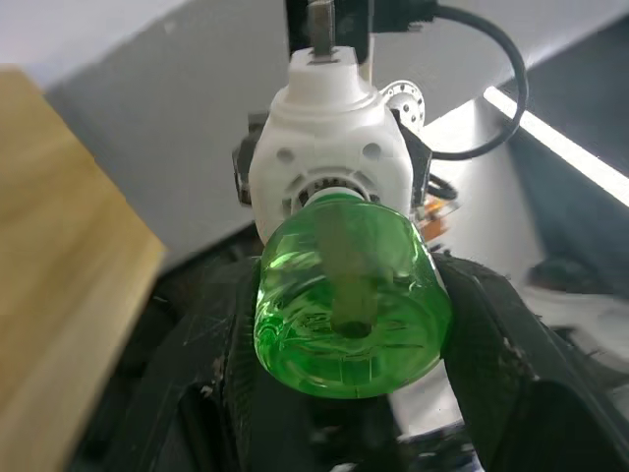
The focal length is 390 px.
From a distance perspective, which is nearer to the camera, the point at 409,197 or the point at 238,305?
the point at 238,305

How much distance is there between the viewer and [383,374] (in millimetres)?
87

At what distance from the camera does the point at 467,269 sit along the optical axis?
81 millimetres

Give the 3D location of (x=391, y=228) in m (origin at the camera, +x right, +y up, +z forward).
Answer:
(0.018, 0.002, 0.088)

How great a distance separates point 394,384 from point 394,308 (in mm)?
22

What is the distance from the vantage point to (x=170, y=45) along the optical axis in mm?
624

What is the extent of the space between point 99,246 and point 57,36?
10.10 inches

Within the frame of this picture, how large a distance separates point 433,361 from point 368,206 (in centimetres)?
3.8

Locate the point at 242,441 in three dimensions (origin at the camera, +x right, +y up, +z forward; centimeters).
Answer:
(-1.3, -3.7, 6.9)

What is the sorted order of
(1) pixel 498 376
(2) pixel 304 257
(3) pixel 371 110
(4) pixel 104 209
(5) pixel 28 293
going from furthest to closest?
1. (4) pixel 104 209
2. (5) pixel 28 293
3. (3) pixel 371 110
4. (2) pixel 304 257
5. (1) pixel 498 376

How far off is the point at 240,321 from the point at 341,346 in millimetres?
24

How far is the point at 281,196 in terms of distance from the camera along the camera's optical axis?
126mm

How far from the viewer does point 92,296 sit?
0.393 m

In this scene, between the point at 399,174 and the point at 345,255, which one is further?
the point at 399,174

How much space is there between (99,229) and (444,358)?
1.555 feet

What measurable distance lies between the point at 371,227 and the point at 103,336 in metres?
0.376

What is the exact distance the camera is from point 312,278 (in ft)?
0.255

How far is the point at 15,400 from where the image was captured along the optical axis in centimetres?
26.9

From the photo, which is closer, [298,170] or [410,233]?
[410,233]

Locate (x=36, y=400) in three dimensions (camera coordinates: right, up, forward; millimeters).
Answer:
(-202, -121, 283)

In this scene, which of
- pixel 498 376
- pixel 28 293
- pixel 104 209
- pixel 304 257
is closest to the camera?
pixel 498 376

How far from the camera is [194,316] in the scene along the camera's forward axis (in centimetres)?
7.2

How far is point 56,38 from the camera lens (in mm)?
466
